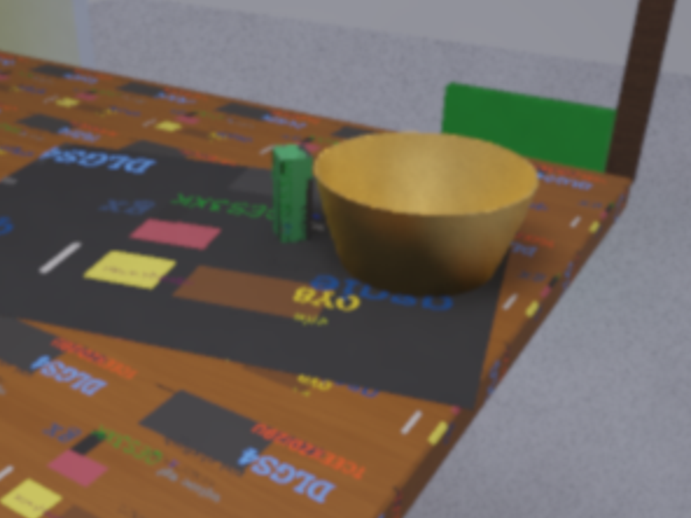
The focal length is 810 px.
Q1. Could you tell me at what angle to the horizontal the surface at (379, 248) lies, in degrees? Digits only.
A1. 73

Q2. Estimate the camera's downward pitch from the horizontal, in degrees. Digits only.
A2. 28

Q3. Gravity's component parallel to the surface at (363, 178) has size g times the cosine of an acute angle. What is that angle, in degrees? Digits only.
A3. 16

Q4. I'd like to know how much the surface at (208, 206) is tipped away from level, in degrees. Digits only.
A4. 0

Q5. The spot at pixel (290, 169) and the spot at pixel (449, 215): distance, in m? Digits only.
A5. 0.141

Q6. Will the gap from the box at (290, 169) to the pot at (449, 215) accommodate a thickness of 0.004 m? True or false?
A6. True

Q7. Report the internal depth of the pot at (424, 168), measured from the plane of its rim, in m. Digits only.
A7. 0.065

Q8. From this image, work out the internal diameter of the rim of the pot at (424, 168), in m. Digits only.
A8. 0.149

